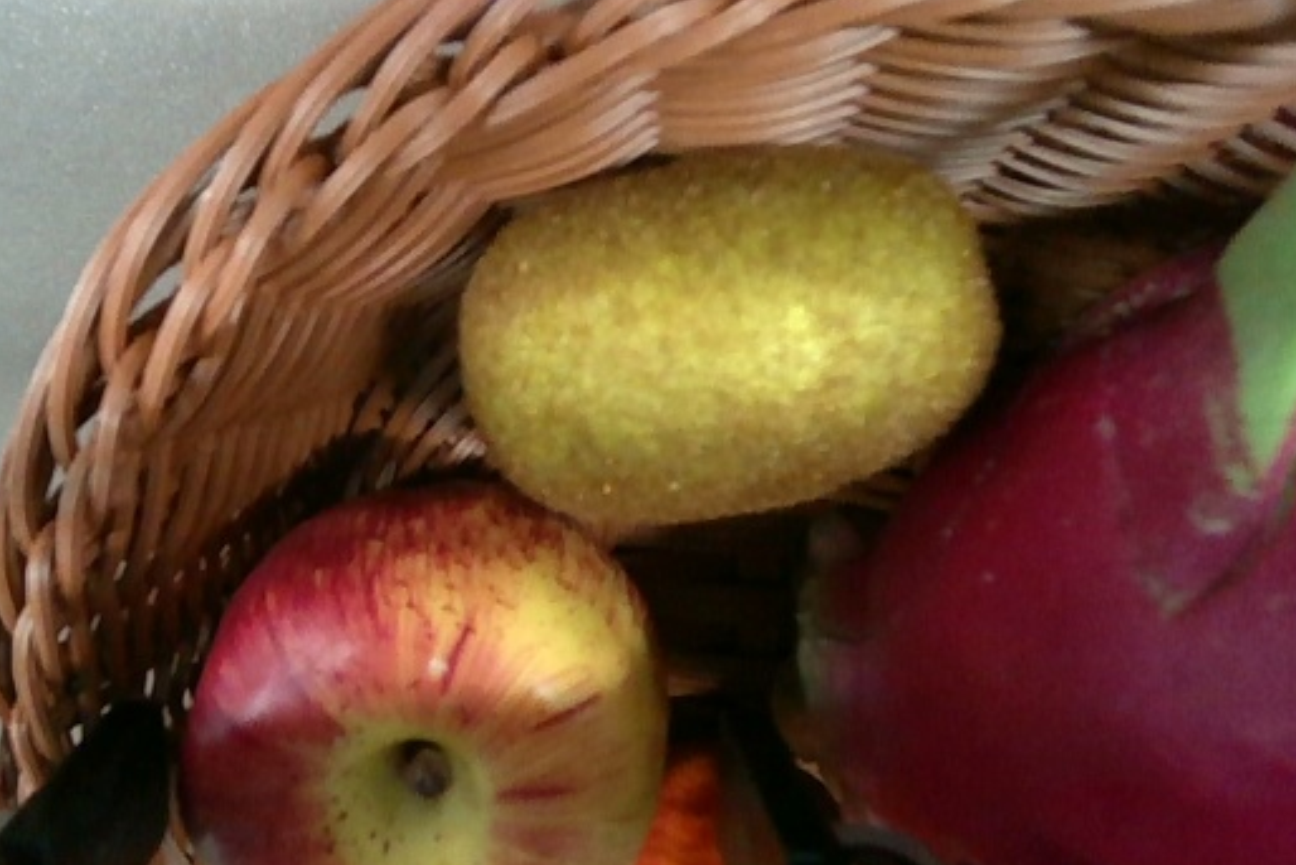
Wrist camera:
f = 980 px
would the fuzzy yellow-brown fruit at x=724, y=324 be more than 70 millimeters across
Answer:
nope
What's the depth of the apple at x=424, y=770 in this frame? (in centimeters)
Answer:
12.9 centimeters
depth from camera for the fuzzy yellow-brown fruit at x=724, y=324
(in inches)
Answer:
4.2 inches
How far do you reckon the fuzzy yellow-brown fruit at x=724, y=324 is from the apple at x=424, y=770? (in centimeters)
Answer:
7.1 centimeters
